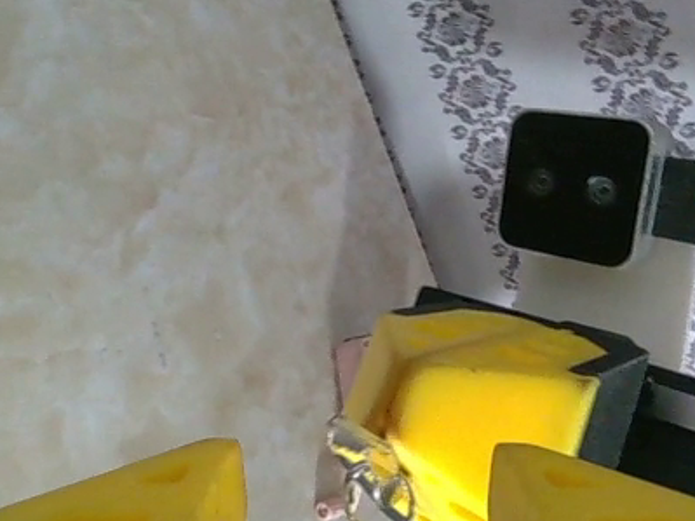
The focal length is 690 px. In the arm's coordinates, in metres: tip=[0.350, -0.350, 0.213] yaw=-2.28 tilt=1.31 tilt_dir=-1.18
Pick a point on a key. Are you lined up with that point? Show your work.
Key: at (338, 439)
Spot straight below the gripper: left of the image
Gap right in the image ≈ 0.034 m
Gap up in the image ≈ 0.017 m
Image right, in the arm's axes = (cos(yaw), sin(yaw)) = (cos(-2.28), sin(-2.28)) = (-0.651, -0.759)
Image up, in the arm's axes = (-sin(yaw), cos(yaw)) = (0.759, -0.651)
Move = gap right × image right + gap up × image up = 0.034 × (-0.651, -0.759) + 0.017 × (0.759, -0.651) = (-0.009, -0.037) m
New position = tip + move = (0.350, -0.350) + (-0.009, -0.037) = (0.341, -0.387) m
Length of the move = √((-0.009)² + (-0.037)²) = 0.038 m
Lined up (within 0.02 m)? 0.038 ≥ 0.02, so no
